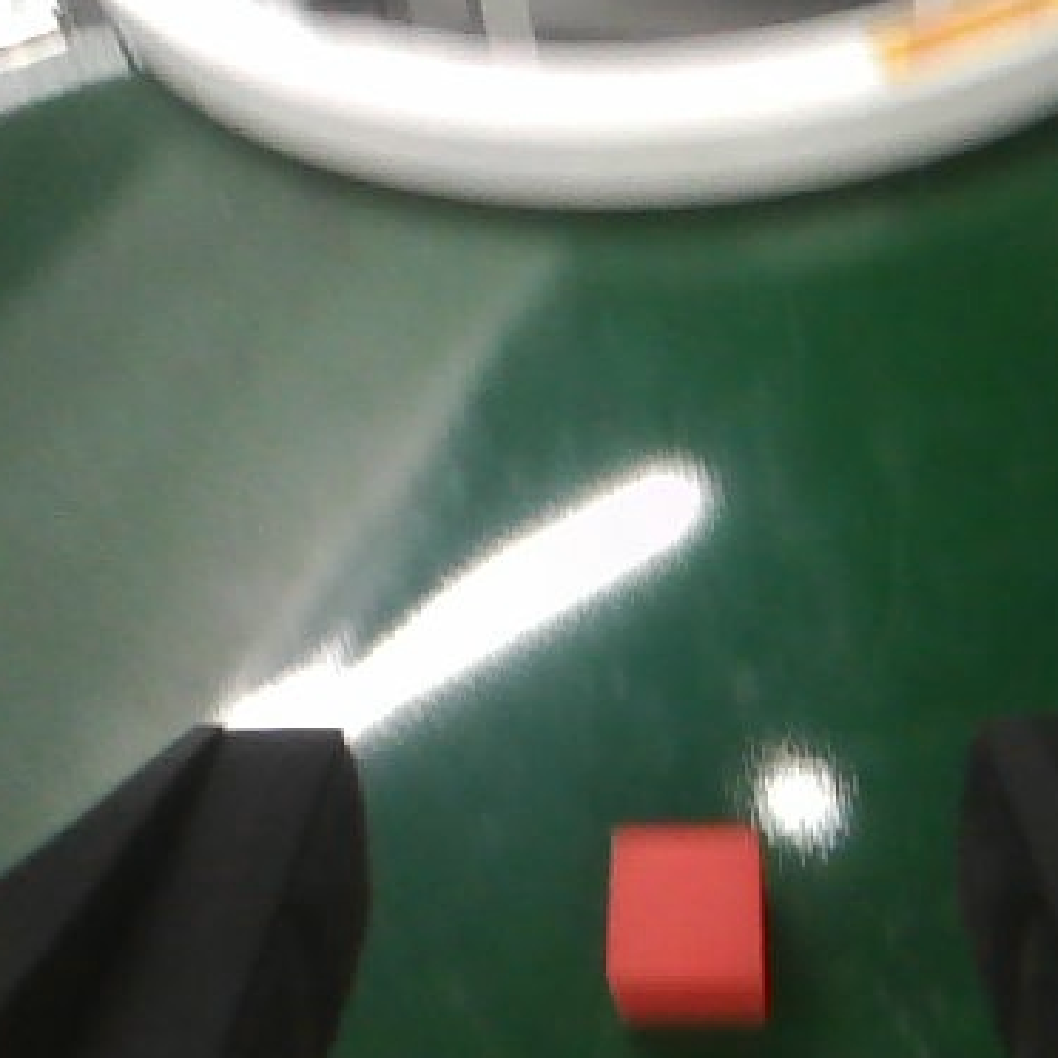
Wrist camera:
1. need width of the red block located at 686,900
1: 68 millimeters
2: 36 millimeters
2
